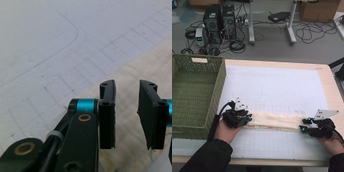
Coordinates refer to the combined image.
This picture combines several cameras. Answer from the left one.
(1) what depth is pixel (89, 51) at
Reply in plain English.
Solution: The camera sees pixel (89, 51) at a depth of 0.194 metres.
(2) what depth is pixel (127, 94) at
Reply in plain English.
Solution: The camera sees pixel (127, 94) at a depth of 0.158 metres.
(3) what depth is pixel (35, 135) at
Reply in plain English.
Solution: The camera sees pixel (35, 135) at a depth of 0.149 metres.
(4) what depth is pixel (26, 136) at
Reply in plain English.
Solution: The camera sees pixel (26, 136) at a depth of 0.150 metres.
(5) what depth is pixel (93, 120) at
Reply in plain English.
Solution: The camera sees pixel (93, 120) at a depth of 0.067 metres.
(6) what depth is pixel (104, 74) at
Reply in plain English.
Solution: The camera sees pixel (104, 74) at a depth of 0.174 metres.
